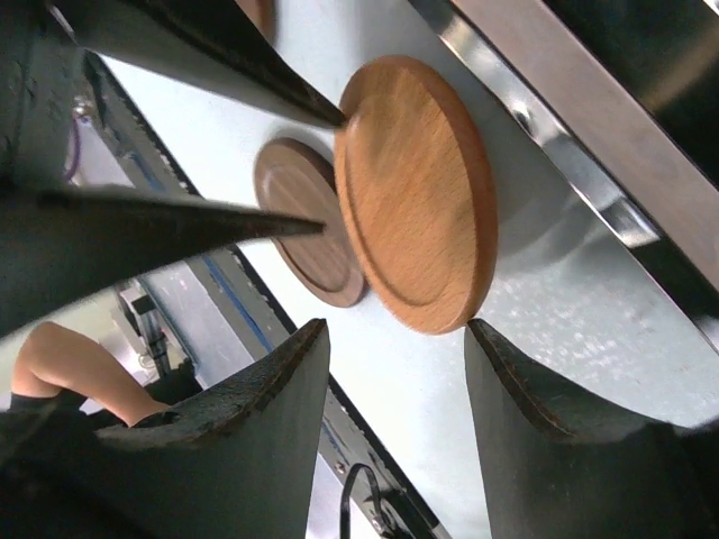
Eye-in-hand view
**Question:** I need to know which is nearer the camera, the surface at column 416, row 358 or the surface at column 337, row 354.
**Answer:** the surface at column 416, row 358

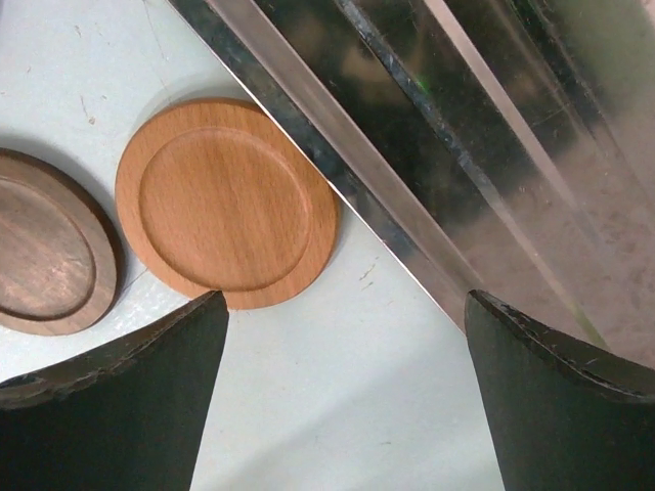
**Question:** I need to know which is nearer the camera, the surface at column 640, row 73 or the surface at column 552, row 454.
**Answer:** the surface at column 552, row 454

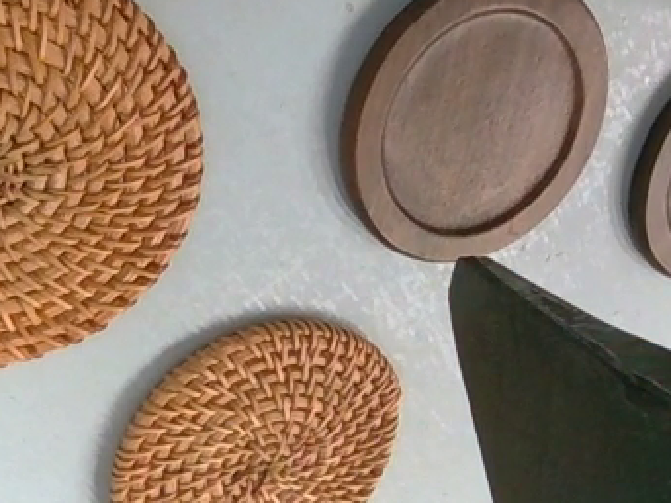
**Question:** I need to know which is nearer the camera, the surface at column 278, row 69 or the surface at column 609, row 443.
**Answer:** the surface at column 609, row 443

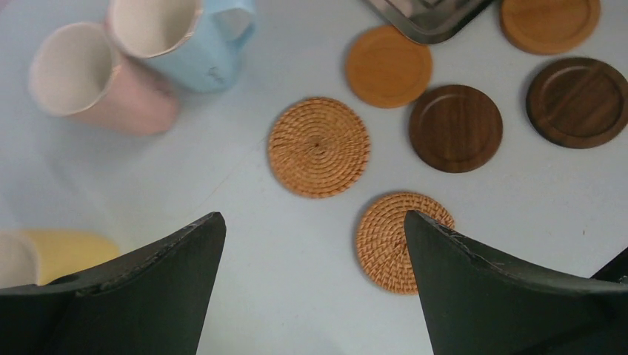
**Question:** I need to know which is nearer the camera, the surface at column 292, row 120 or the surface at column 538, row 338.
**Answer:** the surface at column 538, row 338

